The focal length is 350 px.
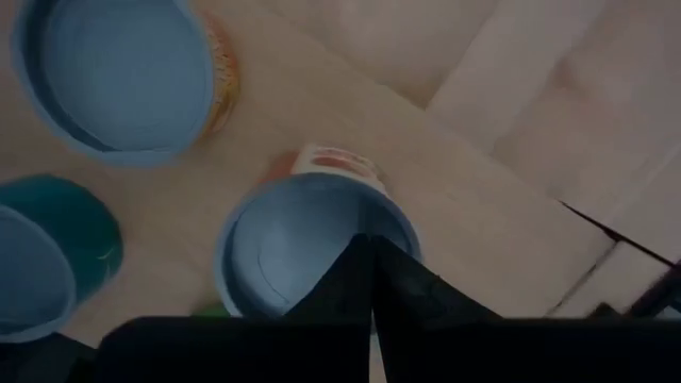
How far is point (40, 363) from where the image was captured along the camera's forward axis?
204 millimetres

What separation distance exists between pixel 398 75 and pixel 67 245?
0.167 meters

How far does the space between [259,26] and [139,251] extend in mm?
117

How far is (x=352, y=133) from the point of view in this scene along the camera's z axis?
0.148 m

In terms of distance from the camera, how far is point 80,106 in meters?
0.123

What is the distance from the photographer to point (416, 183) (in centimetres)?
15.5

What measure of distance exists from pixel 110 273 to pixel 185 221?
1.67 inches

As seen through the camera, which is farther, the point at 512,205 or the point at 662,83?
the point at 662,83

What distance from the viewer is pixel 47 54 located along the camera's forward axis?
4.63 inches

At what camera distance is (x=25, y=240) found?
139 millimetres

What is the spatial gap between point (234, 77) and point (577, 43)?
0.174m

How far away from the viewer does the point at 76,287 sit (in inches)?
5.37

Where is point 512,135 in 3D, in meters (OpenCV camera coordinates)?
(0.095, -0.033, 0.193)

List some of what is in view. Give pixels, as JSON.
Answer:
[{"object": "pale-blue-topped can", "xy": [286, 246]}]

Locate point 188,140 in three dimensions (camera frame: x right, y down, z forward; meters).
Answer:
(-0.052, -0.018, 0.115)

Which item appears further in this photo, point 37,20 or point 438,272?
point 438,272

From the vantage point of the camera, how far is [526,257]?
16.7 centimetres

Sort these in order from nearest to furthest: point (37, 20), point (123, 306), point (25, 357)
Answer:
point (37, 20), point (123, 306), point (25, 357)
